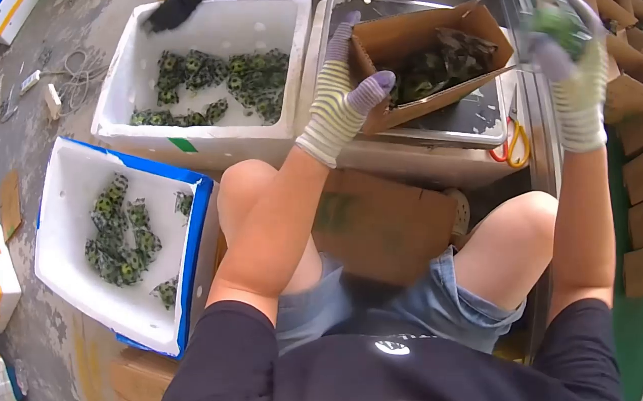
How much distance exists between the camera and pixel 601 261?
23.7 cm

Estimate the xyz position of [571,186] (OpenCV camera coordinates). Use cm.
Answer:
(26.2, -0.6, 25.1)

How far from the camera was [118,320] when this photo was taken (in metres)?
0.546

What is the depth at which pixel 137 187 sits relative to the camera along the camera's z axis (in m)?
0.816

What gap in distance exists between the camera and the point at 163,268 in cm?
80.0

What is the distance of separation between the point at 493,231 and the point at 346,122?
0.293m

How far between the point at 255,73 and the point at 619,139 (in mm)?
999

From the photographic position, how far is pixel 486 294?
1.321 ft

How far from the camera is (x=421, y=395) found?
0.688 feet

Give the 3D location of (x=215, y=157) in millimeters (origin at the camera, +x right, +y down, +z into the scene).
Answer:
(-242, -92, 673)

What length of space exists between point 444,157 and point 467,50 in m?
0.265

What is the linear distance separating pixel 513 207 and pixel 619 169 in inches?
17.34

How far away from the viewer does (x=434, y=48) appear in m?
0.393

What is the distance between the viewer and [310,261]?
48.4cm

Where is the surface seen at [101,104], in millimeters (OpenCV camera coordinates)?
(-520, -195, 562)

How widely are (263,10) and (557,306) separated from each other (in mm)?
815

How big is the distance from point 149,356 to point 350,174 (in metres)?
0.628

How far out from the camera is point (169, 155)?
0.681 m
